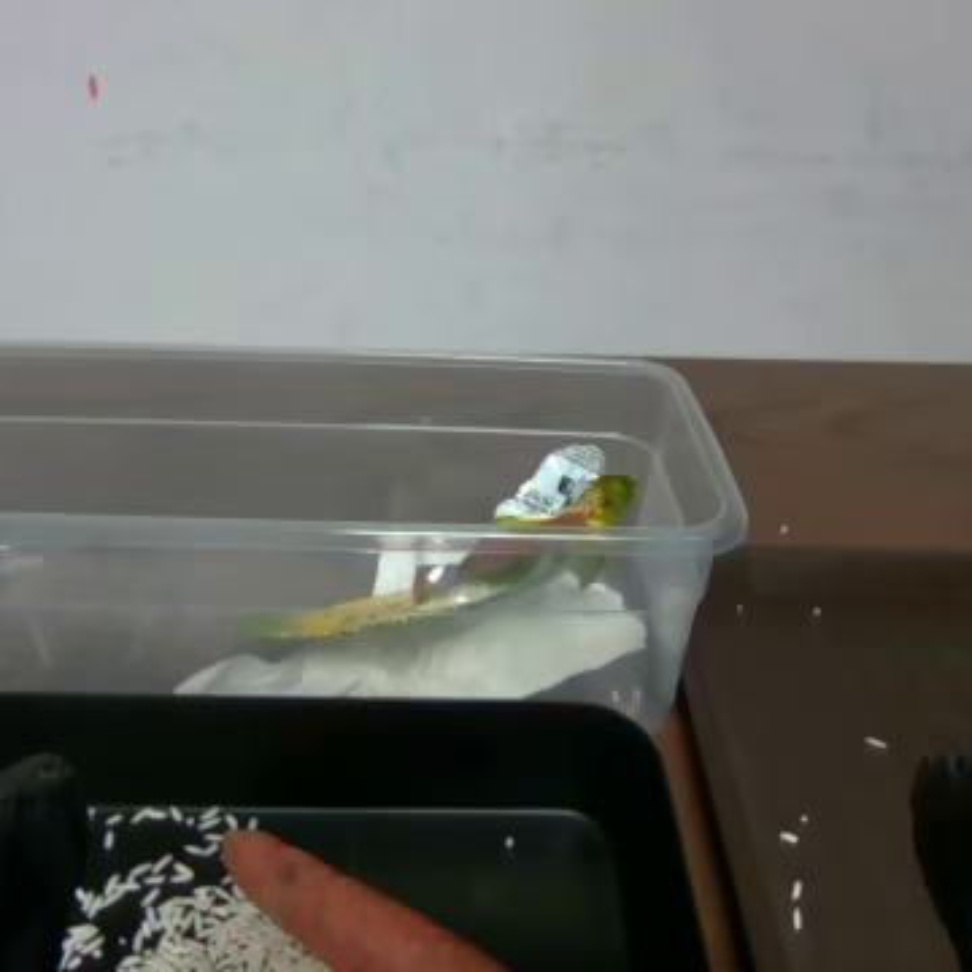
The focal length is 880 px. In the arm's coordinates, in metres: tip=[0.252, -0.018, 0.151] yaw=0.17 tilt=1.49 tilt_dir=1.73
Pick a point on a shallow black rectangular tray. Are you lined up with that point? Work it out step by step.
Shallow black rectangular tray: at (487, 805)
Going straight down, the gripper lands: below the image
Offset right in the image ≈ 0.007 m
Offset up in the image ≈ 0.128 m
Image right, in the arm's axes = (cos(yaw), sin(yaw)) = (cos(0.17), sin(0.17)) = (0.986, 0.169)
Image up, in the arm's axes = (-sin(yaw), cos(yaw)) = (-0.169, 0.986)
Move = offset right × image right + offset up × image up = 0.007 × (0.986, 0.169) + 0.128 × (-0.169, 0.986) = (-0.015, 0.127) m
Target = tip + move = (0.252, -0.018) + (-0.015, 0.127) = (0.237, 0.109) m
Distance to move = √((-0.015)² + 0.127²) = 0.128 m
Lined up (within 0.02 m)? 0.128 ≥ 0.02, so no
